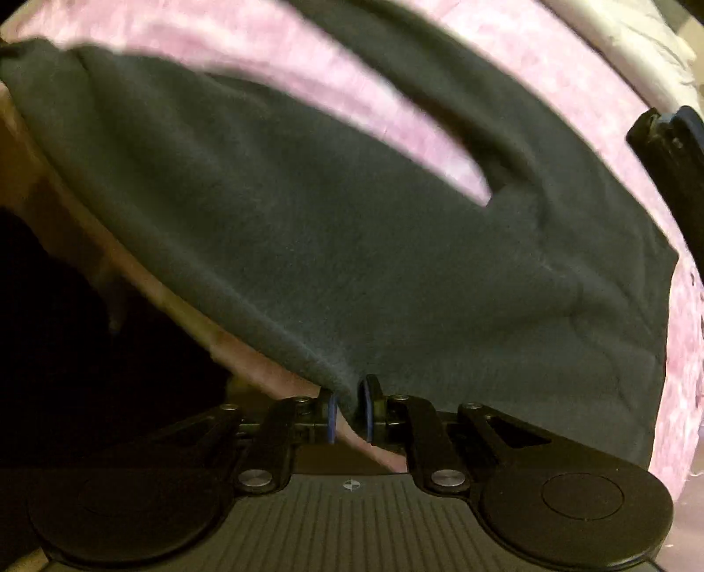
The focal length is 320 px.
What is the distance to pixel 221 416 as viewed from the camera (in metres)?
0.078

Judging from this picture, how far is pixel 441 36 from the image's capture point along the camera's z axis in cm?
24.6

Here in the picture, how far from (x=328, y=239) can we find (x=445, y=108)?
0.571 feet

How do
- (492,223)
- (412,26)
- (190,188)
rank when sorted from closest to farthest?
(190,188), (492,223), (412,26)

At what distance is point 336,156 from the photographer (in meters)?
0.163

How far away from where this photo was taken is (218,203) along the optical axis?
141mm

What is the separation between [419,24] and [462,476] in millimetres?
372

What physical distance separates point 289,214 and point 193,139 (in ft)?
0.232

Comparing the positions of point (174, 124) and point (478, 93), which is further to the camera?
point (478, 93)

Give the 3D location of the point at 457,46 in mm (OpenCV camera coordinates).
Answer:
(111, -259, 248)

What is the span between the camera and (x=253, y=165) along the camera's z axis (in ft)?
0.498

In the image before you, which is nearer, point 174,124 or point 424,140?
point 174,124

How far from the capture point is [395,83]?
0.228 metres

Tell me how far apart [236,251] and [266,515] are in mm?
119

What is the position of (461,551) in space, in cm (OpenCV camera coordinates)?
(1.7, 4.1, 3.7)

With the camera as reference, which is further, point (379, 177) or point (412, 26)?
point (412, 26)

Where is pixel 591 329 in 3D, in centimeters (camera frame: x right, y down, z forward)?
(18.3, 2.7, 19.4)

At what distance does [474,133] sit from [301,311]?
0.682 feet

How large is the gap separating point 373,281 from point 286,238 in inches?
1.86

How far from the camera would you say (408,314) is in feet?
0.526

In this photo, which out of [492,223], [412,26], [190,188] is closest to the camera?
[190,188]

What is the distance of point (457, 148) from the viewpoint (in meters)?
0.230

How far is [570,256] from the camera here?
0.198m
